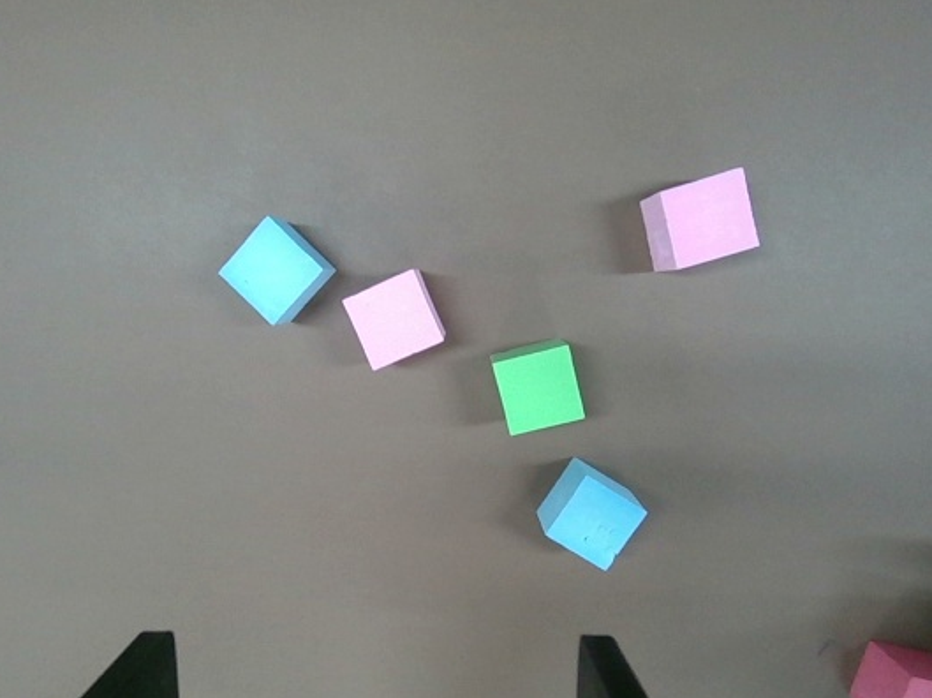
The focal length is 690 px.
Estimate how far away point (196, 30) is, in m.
0.554
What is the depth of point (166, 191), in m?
0.580
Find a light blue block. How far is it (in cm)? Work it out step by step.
Pixel: (279, 272)
Opposite edges: (245, 241), (308, 301)
Size in pixels = sqrt((308 - 245)^2 + (301 - 241)^2) = 87 px
True size: about 6.6 cm
Distance = focal length * true size / size in pixels = 690 * 6.6 / 87 = 52.3 cm
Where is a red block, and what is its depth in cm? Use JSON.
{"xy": [913, 695], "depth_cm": 56.9}
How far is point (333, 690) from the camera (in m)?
0.665
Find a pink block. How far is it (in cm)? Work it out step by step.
Pixel: (698, 222)
Opposite edges: (689, 183), (710, 260)
Size in pixels = sqrt((710 - 689)^2 + (260 - 183)^2) = 80 px
True size: about 5.8 cm
Distance = focal length * true size / size in pixels = 690 * 5.8 / 80 = 50.0 cm
